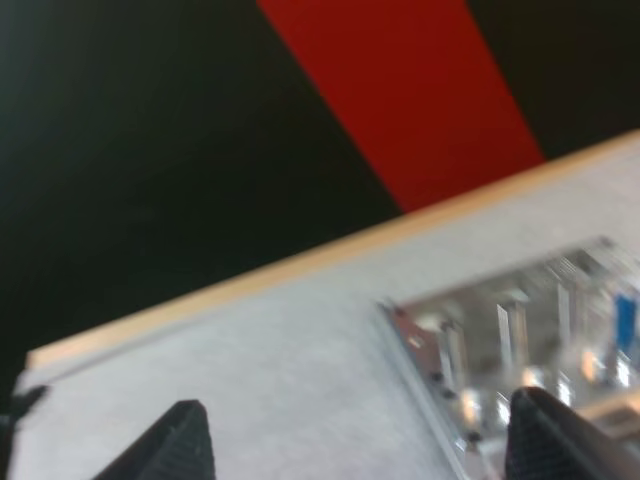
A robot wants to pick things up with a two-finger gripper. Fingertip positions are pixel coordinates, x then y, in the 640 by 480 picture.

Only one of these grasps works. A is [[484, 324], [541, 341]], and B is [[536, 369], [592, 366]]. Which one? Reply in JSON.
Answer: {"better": "A", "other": "misses"}

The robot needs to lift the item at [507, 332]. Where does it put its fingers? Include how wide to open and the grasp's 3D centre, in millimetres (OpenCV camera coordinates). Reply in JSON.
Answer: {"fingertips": [[487, 333], [538, 332]], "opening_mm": 41, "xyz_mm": [151, 70, 515]}

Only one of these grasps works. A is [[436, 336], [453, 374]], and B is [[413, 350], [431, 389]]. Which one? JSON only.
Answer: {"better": "A", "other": "misses"}

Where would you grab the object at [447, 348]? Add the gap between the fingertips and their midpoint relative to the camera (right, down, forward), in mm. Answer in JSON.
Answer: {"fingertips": [[433, 360], [471, 344]], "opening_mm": 36, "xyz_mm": [100, 85, 509]}

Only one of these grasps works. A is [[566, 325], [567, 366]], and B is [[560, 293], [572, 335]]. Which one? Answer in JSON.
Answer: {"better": "B", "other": "misses"}

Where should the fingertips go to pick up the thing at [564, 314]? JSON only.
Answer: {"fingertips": [[553, 293], [584, 334]]}

